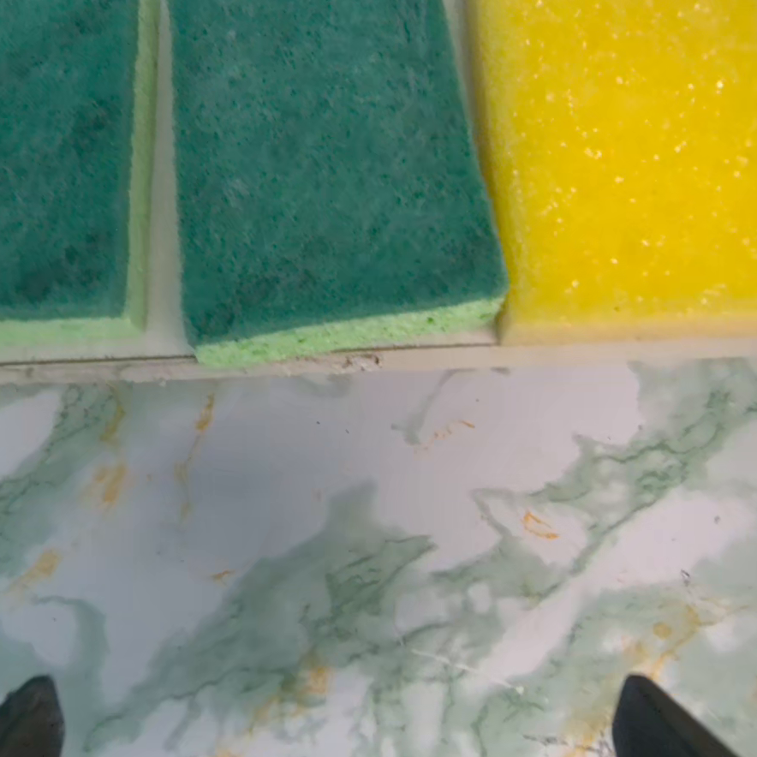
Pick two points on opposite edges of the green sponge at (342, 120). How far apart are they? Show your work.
Actual size ~ 6.7 cm
Edge pixels: (176, 143), (462, 104)
Apparent size = sqrt((462 - 176)**2 + (143 - 104)**2) = 289 px
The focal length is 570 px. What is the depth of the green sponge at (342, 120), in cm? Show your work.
Depth = focal length * actual size / apparent size = 570 * 6.7 / 289 = 13.2 cm
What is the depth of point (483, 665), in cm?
17.8
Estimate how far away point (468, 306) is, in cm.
12.4
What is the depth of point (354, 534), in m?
0.192
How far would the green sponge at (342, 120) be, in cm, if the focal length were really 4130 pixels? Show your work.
Depth = focal length * actual size / apparent size = 4130 * 6.7 / 289 = 95.7 cm
